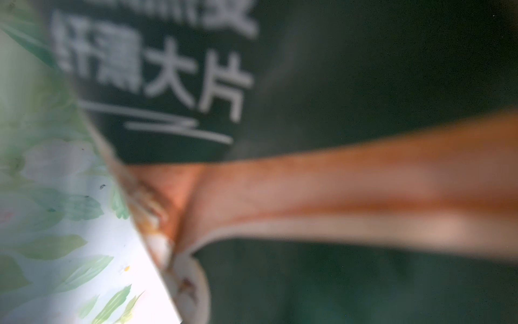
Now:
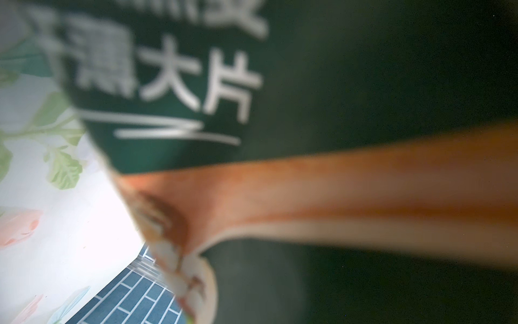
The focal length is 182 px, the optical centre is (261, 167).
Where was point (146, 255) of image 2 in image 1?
hidden
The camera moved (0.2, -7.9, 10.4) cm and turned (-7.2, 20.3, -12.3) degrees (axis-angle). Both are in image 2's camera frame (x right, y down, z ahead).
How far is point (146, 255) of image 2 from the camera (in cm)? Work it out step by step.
Match in image 1: hidden, so can't triangulate
Estimated depth ≈ 63.5 cm
